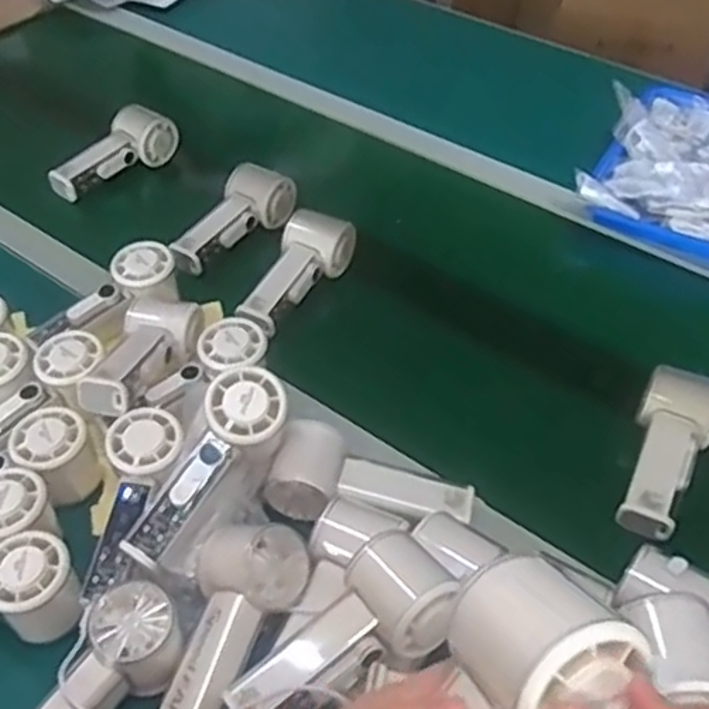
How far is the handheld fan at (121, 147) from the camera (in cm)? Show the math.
Endpoints: (68, 202), (166, 116)
True span ≈ 15.1 cm
Span in pixels = √((166 - 68)² + (202 - 116)²) = 130 px
Focal length ≈ 850 px
Distance = focal length · true span / span in pixels = 850 · 15.1 / 130 = 98.7 cm
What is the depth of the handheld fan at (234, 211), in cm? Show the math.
Endpoints: (278, 172), (193, 275)
True span ≈ 14.1 cm
Span in pixels = √((278 - 193)² + (275 - 172)²) = 134 px
Distance = focal length · true span / span in pixels = 850 · 14.1 / 134 = 89.4 cm
